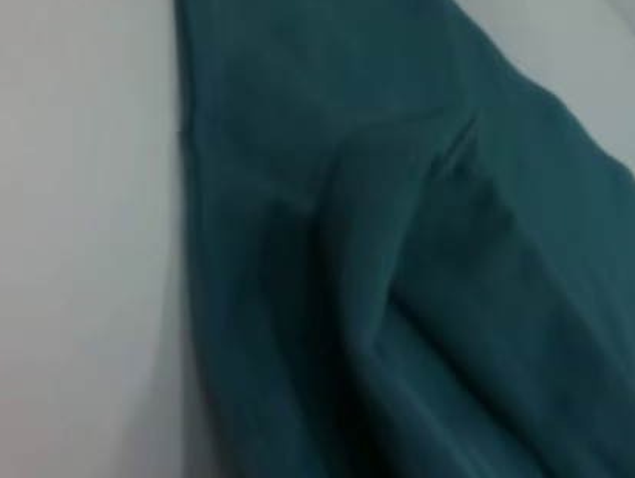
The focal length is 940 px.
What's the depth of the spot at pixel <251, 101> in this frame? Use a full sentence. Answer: The photo places the spot at pixel <251, 101> at a depth of 309 millimeters.
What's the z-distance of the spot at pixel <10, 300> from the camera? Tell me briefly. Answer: The depth of the spot at pixel <10, 300> is 197 millimeters.
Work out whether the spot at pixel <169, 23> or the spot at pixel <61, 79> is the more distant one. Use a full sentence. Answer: Of the spot at pixel <169, 23> and the spot at pixel <61, 79>, the more remote from the camera is the spot at pixel <169, 23>.
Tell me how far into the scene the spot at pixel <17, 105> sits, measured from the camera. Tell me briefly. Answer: The spot at pixel <17, 105> sits 227 millimeters from the camera.
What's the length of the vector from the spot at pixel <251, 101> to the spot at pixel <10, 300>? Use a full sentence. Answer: A straight line from the spot at pixel <251, 101> to the spot at pixel <10, 300> would be 133 millimeters long.
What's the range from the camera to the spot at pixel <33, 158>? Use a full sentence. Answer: The distance between the lens and the spot at pixel <33, 158> is 222 millimeters.
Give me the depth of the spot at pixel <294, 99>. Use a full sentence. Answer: From where the picture was taken, the spot at pixel <294, 99> is about 334 millimeters away.
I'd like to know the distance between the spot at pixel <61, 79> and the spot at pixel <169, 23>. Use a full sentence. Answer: Taking depth into account, the spot at pixel <61, 79> and the spot at pixel <169, 23> are 64 millimeters apart.
